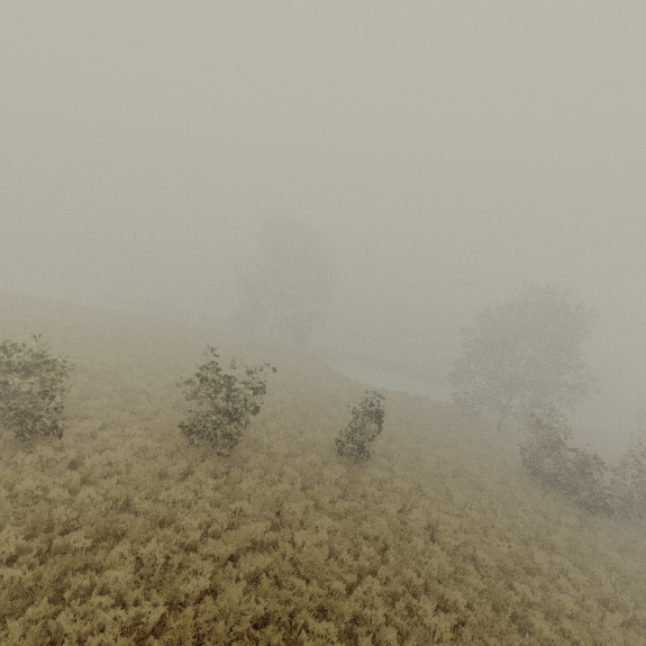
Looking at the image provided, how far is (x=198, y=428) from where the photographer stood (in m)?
12.7

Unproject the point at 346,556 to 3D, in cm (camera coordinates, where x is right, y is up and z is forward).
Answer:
(65, -637, 979)

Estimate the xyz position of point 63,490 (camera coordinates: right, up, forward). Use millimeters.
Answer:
(-6974, -4520, 9826)

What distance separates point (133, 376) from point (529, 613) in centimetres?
1902

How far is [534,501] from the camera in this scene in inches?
731

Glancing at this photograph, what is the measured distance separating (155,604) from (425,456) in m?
15.6

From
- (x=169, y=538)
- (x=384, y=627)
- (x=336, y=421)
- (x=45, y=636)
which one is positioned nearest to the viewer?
(x=45, y=636)

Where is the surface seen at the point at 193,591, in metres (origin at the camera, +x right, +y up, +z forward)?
(-2.79, -5.82, 7.86)

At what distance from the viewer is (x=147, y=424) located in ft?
50.0

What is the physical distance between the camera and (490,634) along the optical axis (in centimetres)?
858

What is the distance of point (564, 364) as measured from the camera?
31.7 meters

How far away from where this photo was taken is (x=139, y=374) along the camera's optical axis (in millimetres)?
19935

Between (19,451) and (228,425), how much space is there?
626 centimetres

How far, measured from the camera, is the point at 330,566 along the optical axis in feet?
31.2

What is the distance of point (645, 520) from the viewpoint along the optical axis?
2032 cm

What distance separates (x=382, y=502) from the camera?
1394cm

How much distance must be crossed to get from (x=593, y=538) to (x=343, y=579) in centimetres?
1285

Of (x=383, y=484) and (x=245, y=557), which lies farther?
(x=383, y=484)

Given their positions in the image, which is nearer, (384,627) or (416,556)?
(384,627)

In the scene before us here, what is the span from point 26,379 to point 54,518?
4.61 meters

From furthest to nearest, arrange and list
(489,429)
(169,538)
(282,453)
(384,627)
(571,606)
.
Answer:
(489,429)
(282,453)
(571,606)
(169,538)
(384,627)
